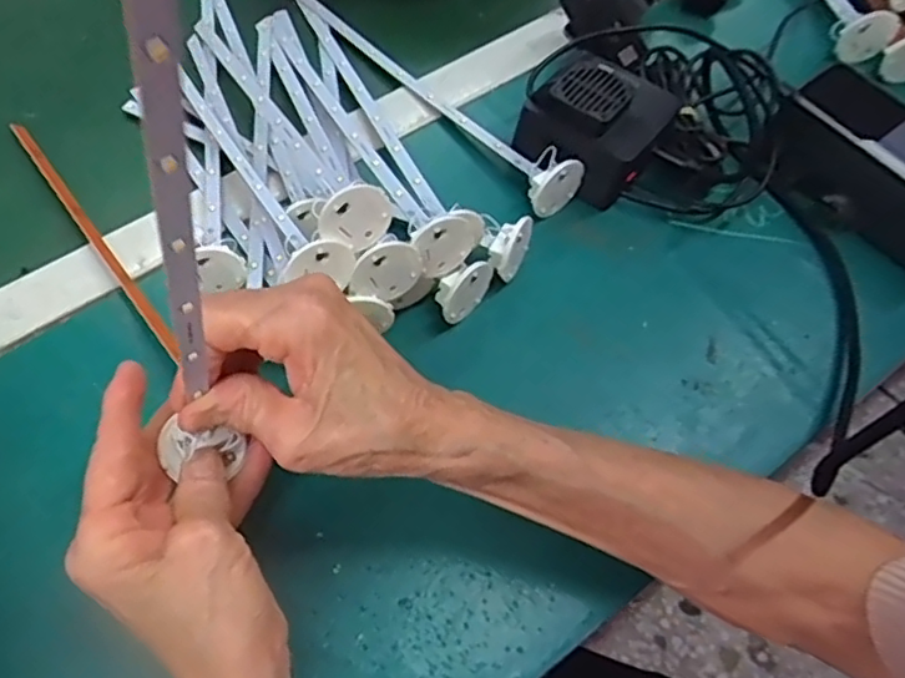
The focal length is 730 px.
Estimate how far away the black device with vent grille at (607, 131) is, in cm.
45.7
